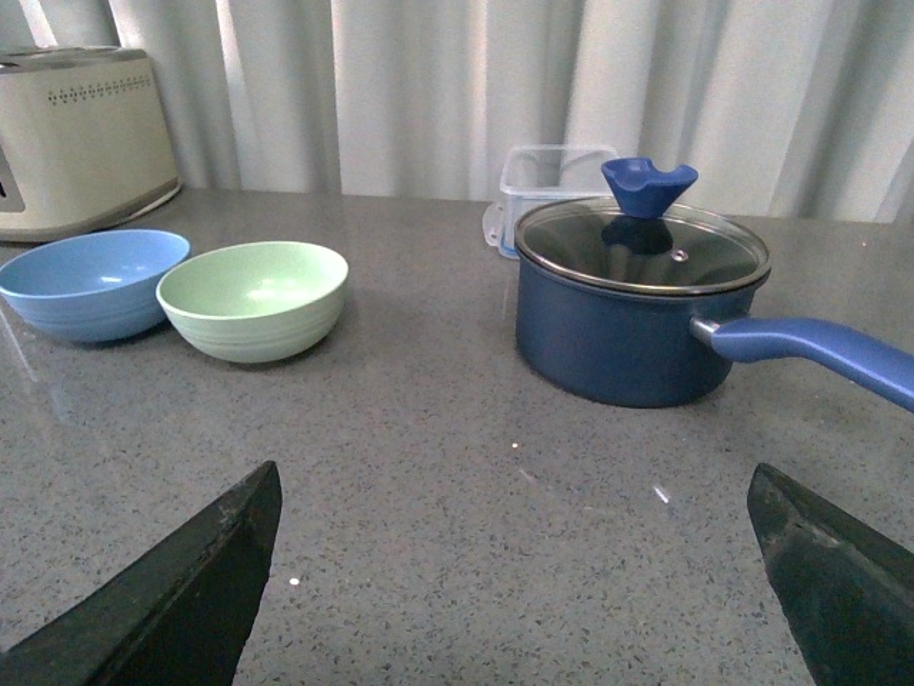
For the longest reach from an image edge to the green bowl located at x=249, y=300, should the arm enter from the left or right edge?
Right.
Which way, right or left, should the robot turn its wrist to bring the green bowl located at x=249, y=300 to the middle of the picture?
Left.
